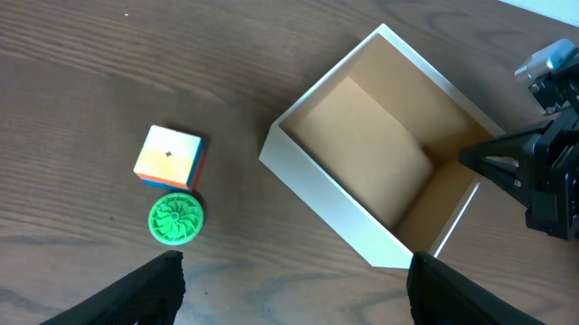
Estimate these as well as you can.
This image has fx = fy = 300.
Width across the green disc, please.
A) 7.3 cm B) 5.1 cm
B
